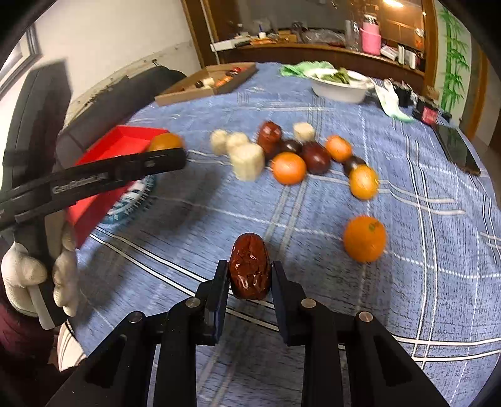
Input: The wrinkled red date at x=250, y=271: how wide?
Output: Around 24 mm.
Input: I'd like the distance from the camera to the wrinkled red date at x=250, y=271.
Output: Around 103 mm.
Input: What's the distance between the white bowl at x=340, y=89 and the tray at x=125, y=141?
Output: Around 469 mm.
Input: What's the z-distance of the white bowl at x=340, y=89 from the camera?
Output: Around 262 mm.
Input: For this image, determine the depth of the lone orange at x=365, y=239.
Output: Around 116 mm.
